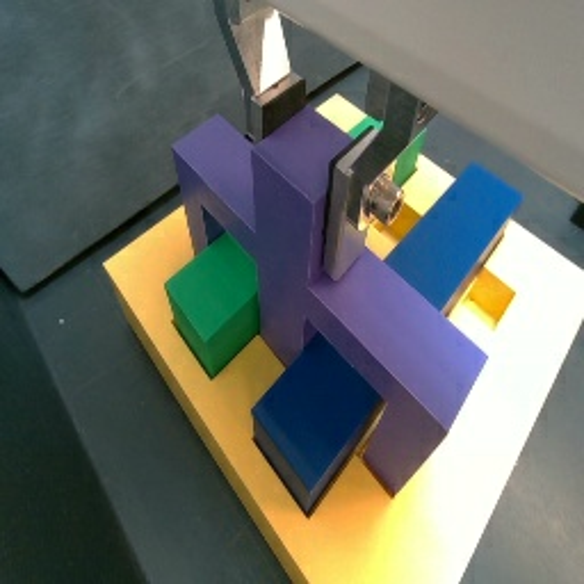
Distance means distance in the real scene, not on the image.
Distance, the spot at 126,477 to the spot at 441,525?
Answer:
My estimate is 7.1 inches.
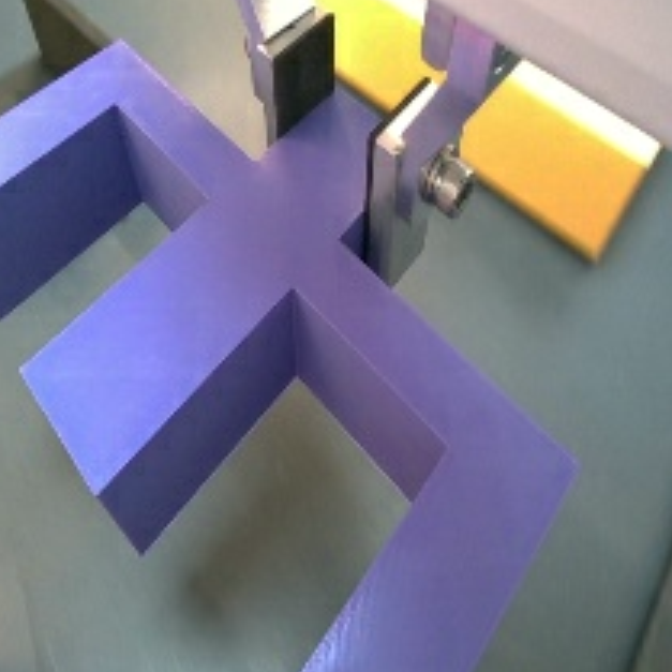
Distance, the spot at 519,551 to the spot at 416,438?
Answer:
My estimate is 1.1 inches.
